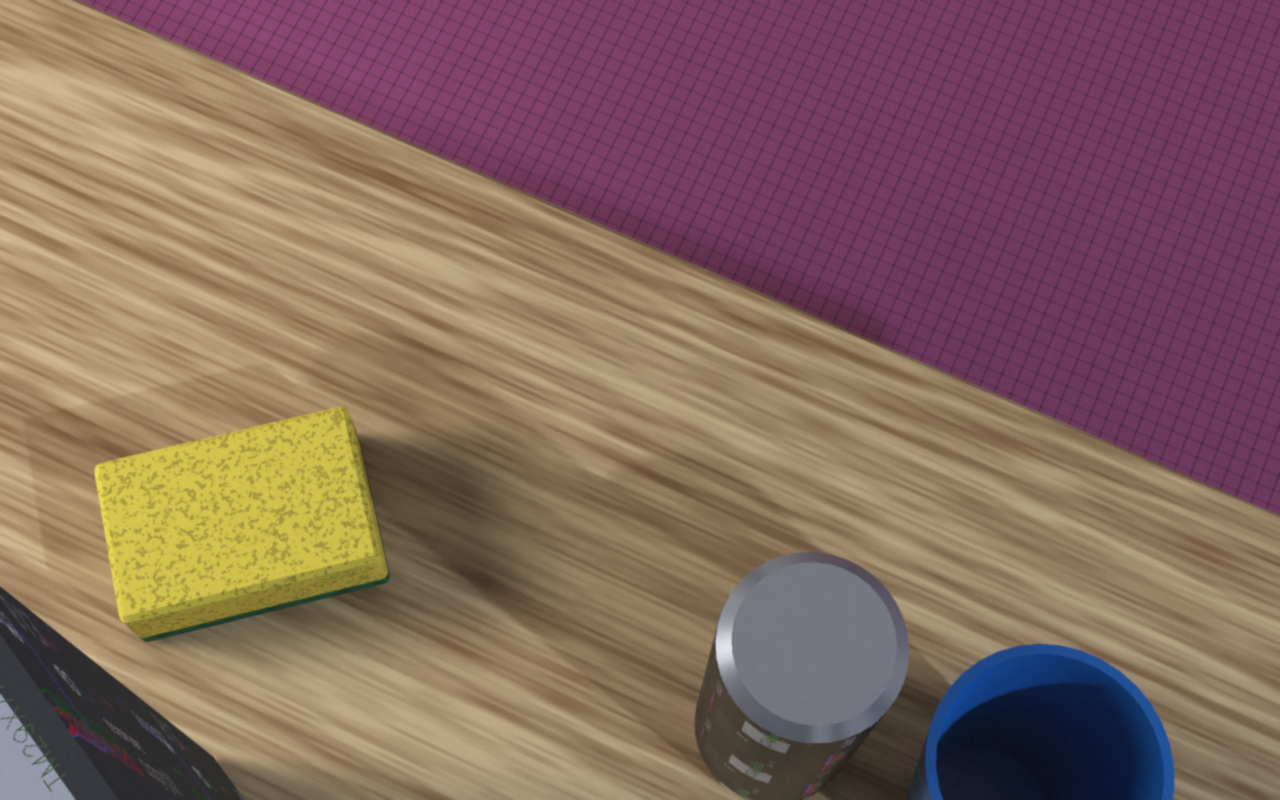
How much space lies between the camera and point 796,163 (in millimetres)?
1591

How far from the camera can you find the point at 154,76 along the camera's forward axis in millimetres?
713

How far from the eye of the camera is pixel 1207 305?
1554mm

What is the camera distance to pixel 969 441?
66.9 centimetres

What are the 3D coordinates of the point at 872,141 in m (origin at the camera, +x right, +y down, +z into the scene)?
(0.199, -0.221, 1.599)

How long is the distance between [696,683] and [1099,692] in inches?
5.79

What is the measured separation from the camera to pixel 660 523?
657 mm

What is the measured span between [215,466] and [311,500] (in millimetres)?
35

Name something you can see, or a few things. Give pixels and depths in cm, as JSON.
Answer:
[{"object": "sponge", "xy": [240, 524], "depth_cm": 62.1}]

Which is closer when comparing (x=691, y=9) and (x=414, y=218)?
(x=414, y=218)

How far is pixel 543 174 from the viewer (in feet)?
5.19

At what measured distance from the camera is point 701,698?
0.58 metres

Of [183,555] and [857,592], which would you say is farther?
[183,555]

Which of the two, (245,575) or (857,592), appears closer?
(857,592)

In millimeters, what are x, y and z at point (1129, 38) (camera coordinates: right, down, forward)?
(428, -316, 1638)

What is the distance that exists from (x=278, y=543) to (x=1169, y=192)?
1146mm

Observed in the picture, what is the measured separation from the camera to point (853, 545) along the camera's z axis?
656 mm

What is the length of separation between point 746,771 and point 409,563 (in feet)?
0.49
